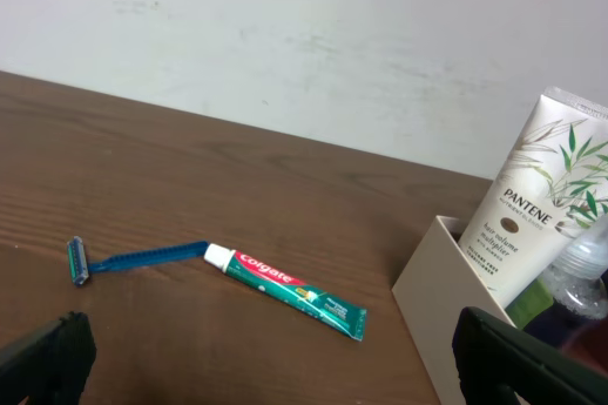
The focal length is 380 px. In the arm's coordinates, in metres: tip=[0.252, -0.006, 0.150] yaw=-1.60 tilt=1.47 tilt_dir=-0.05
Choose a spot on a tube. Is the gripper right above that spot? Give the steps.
Tube: pixel (568, 174)
Spot straight below the gripper: below the image
Gap right in the image ≈ 0.192 m
Gap up in the image ≈ 0.145 m
Image right, in the arm's axes = (cos(yaw), sin(yaw)) = (cos(-1.60), sin(-1.60)) = (-0.029, -1.000)
Image up, in the arm's axes = (-sin(yaw), cos(yaw)) = (1.000, -0.029)
Move = gap right × image right + gap up × image up = 0.192 × (-0.029, -1.000) + 0.145 × (1.000, -0.029) = (0.139, -0.196) m
New position = tip + move = (0.252, -0.006) + (0.139, -0.196) = (0.391, -0.202) m
Length of the move = √(0.139² + (-0.196)²) = 0.240 m
Lined up (within 0.02 m)? 0.240 ≥ 0.02, so no
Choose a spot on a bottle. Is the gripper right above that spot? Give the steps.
Bottle: pixel (571, 277)
Spot straight below the gripper: below the image
Gap right in the image ≈ 0.227 m
Gap up in the image ≈ 0.126 m
Image right, in the arm's axes = (cos(yaw), sin(yaw)) = (cos(-1.60), sin(-1.60)) = (-0.029, -1.000)
Image up, in the arm's axes = (-sin(yaw), cos(yaw)) = (1.000, -0.029)
Move = gap right × image right + gap up × image up = 0.227 × (-0.029, -1.000) + 0.126 × (1.000, -0.029) = (0.119, -0.231) m
New position = tip + move = (0.252, -0.006) + (0.119, -0.231) = (0.371, -0.237) m
Length of the move = √(0.119² + (-0.231)²) = 0.260 m
Lined up (within 0.02 m)? 0.260 ≥ 0.02, so no
